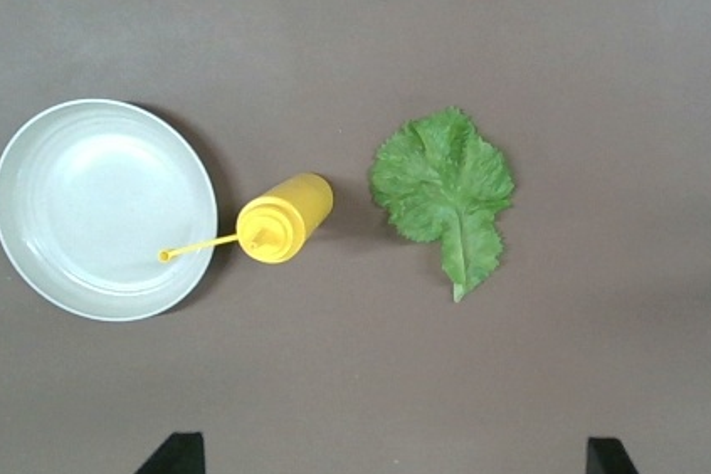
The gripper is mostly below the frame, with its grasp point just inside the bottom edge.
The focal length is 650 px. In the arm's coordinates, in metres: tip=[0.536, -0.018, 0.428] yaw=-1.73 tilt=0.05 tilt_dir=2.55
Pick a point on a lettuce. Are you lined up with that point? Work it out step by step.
Lettuce: at (441, 189)
Where the gripper would land: (436, 211)
Offset right in the image ≈ 0.004 m
Offset up in the image ≈ 0.020 m
Image right, in the arm's axes = (cos(yaw), sin(yaw)) = (cos(-1.73), sin(-1.73)) = (-0.159, -0.987)
Image up, in the arm's axes = (-sin(yaw), cos(yaw)) = (0.987, -0.159)
Move = offset right × image right + offset up × image up = 0.004 × (-0.159, -0.987) + 0.020 × (0.987, -0.159) = (0.019, -0.007) m
New position = tip + move = (0.536, -0.018) + (0.019, -0.007) = (0.555, -0.025) m
Distance to move = √(0.019² + (-0.007)²) = 0.02025 m
Lined up (within 0.02 m)? 0.02025 ≥ 0.02, so no
